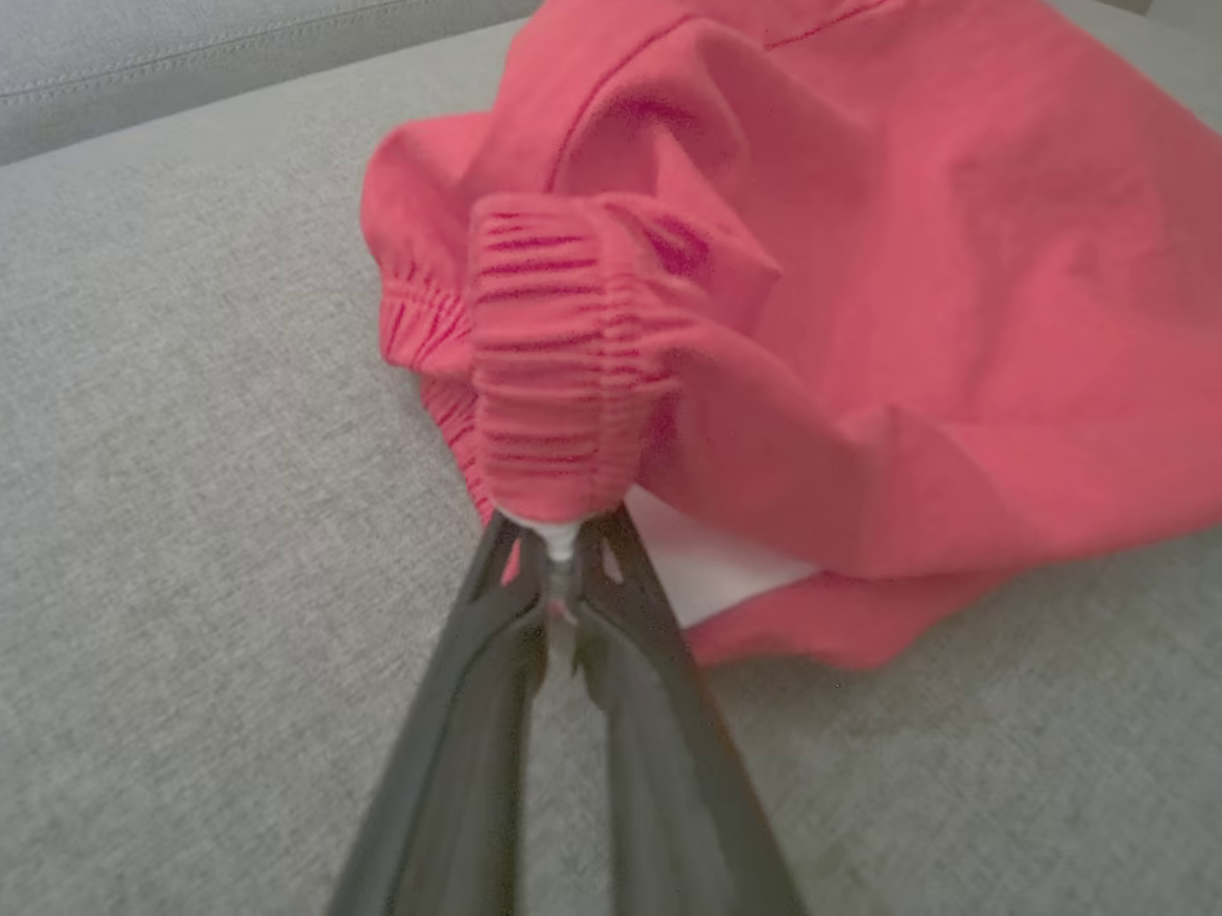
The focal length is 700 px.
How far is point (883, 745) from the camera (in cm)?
11.3
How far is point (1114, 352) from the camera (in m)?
0.152
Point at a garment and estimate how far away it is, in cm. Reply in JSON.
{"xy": [838, 277], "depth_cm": 16.4}
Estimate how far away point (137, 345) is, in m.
0.163
